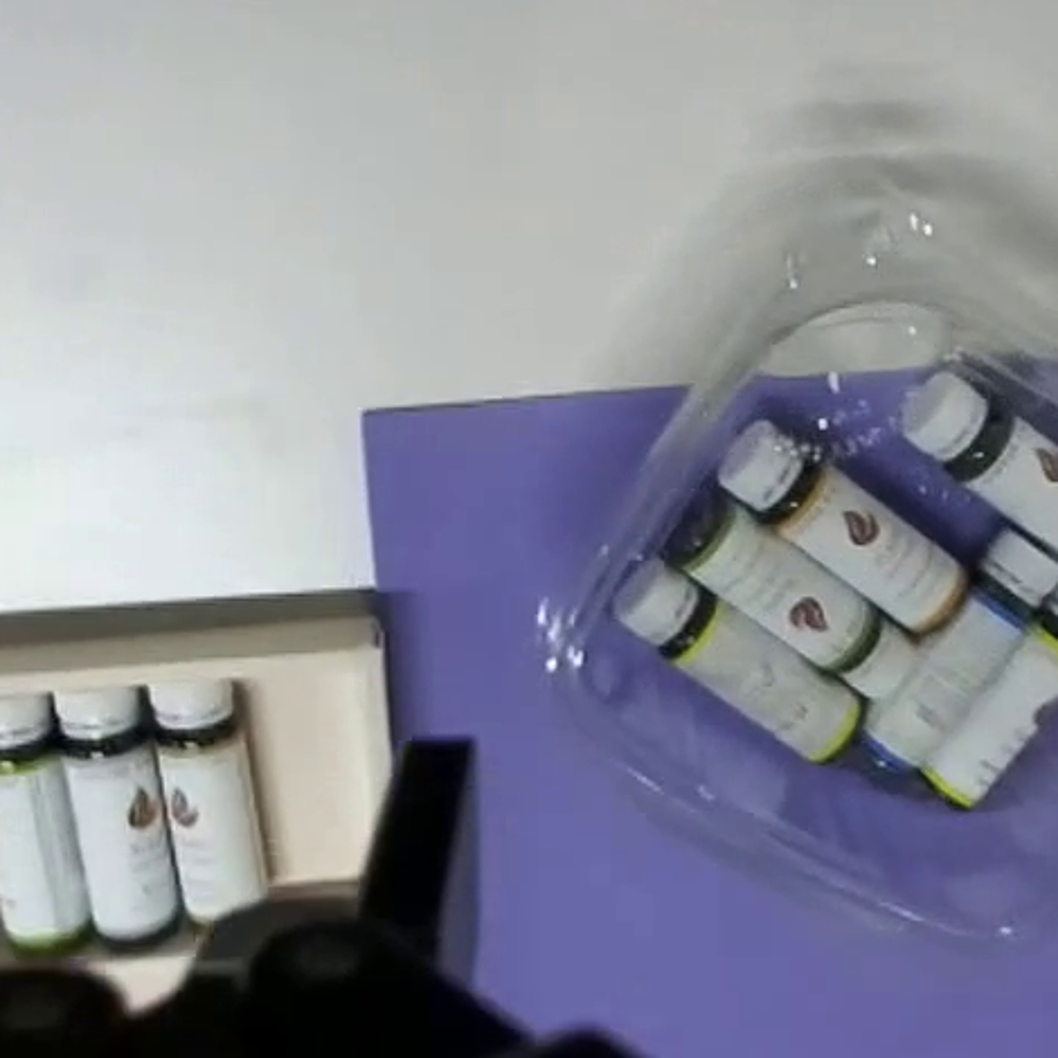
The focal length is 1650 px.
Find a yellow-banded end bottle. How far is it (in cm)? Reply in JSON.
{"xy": [795, 701], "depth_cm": 48.3}
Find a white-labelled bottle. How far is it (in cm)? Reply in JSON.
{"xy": [104, 712], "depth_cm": 45.5}
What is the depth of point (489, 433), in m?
0.464
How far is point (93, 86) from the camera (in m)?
0.415
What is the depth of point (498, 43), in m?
0.428
